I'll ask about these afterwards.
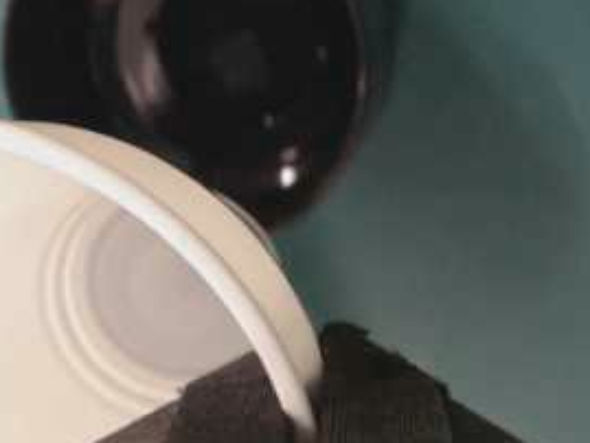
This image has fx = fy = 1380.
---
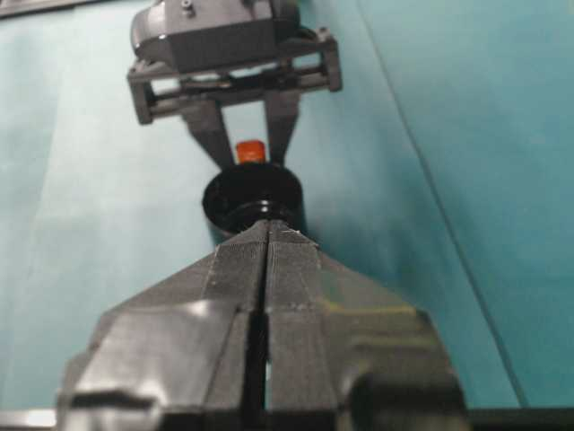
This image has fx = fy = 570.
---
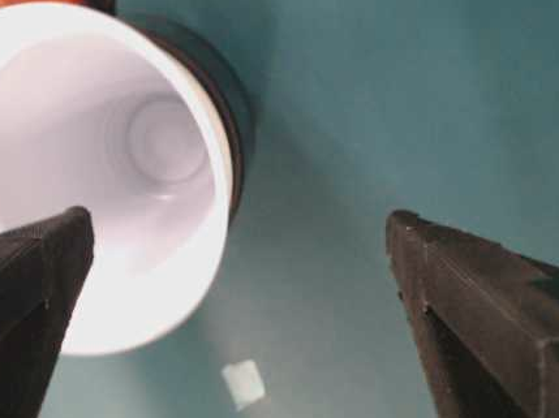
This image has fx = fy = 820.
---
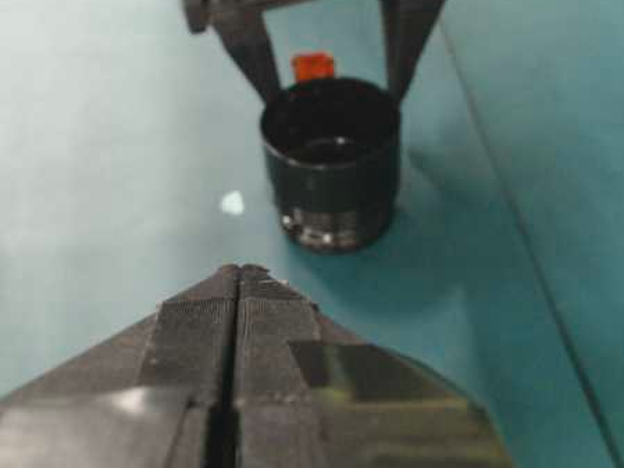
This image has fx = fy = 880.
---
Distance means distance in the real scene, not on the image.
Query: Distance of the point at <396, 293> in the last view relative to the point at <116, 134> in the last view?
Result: about 22.4 cm
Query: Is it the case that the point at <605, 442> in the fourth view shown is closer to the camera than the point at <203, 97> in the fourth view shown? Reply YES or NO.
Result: YES
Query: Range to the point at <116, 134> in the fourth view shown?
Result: about 56.1 cm
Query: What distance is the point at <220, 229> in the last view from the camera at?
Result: about 49.1 cm
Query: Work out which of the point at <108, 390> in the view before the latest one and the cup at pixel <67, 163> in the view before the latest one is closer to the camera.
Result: the cup at pixel <67, 163> in the view before the latest one
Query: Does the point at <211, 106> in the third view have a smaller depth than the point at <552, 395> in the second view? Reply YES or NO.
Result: YES
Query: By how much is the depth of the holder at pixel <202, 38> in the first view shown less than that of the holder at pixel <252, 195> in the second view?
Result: 11.2 cm
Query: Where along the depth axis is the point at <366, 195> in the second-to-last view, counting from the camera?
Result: about 27.5 cm
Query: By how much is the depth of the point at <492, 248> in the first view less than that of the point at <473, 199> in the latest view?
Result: 16.0 cm
